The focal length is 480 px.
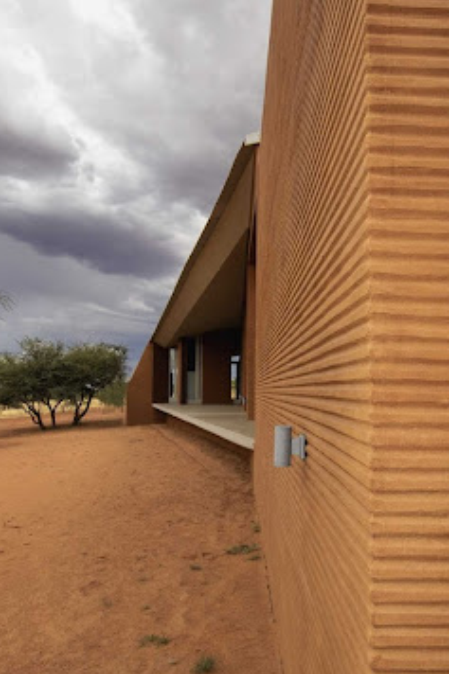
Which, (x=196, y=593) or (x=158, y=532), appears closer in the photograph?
(x=196, y=593)

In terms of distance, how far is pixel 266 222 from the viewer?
20.9 ft

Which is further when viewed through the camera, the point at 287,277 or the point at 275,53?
the point at 275,53

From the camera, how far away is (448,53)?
1507mm

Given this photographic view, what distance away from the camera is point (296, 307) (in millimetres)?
3407

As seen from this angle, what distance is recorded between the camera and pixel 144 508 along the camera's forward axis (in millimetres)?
9096

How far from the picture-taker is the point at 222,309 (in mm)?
18381

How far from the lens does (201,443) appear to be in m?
17.4

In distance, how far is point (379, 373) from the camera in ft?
4.58

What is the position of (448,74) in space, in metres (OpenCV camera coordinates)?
(0.70, -0.81, 1.49)

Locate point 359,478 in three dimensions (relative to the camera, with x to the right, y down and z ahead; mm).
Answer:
(449, 471, 1534)

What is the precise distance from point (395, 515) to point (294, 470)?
200cm

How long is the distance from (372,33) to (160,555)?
6.64 metres

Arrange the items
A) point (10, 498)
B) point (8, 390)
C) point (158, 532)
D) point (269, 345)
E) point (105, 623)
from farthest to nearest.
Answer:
point (8, 390), point (10, 498), point (158, 532), point (269, 345), point (105, 623)

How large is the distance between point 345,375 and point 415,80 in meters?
1.00

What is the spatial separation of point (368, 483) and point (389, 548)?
0.64 ft

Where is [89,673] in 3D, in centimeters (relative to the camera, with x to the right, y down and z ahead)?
(-114, 291, 409)

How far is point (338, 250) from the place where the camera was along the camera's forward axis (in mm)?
1952

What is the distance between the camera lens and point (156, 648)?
4.39 metres

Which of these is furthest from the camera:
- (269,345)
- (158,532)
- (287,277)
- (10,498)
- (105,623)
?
(10,498)

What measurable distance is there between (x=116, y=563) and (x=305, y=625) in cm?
449

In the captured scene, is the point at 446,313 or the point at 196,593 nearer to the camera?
the point at 446,313

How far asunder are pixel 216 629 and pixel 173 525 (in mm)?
3402
